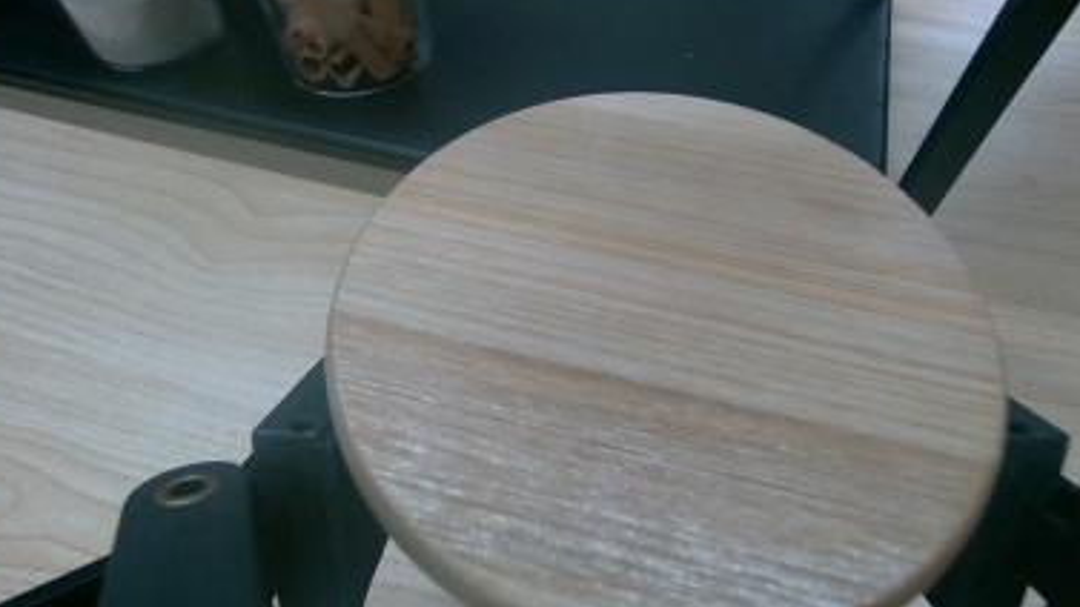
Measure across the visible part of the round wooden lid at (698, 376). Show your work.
Physical size ≈ 7.7 cm
Endpoints: (328, 376), (1001, 376)
Size in the image = 1001 - 328 = 673 px
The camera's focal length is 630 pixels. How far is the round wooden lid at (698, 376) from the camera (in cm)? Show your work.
Distance from the camera = focal length × physical size / size in the image = 630 × 7.7 / 673 = 7.2 cm
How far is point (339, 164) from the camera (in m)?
0.249
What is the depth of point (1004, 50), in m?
0.133
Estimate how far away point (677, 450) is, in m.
0.065
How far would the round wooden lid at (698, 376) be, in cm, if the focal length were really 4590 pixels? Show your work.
Distance from the camera = focal length × physical size / size in the image = 4590 × 7.7 / 673 = 52.5 cm
